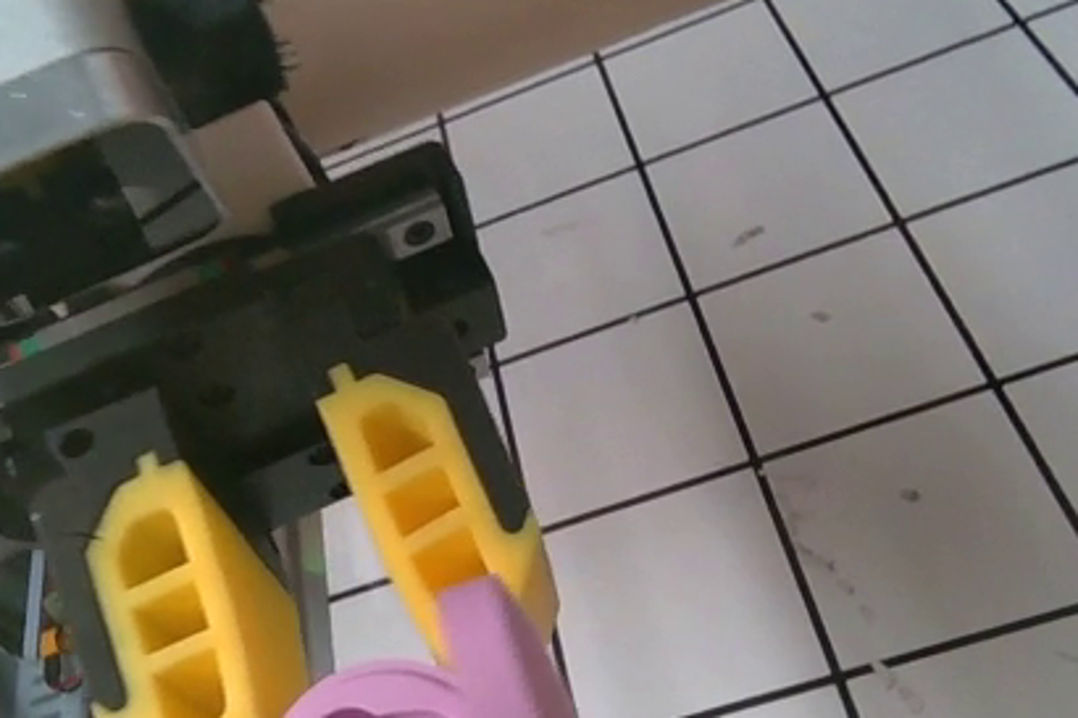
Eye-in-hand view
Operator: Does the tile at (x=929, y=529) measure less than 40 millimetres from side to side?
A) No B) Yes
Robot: A
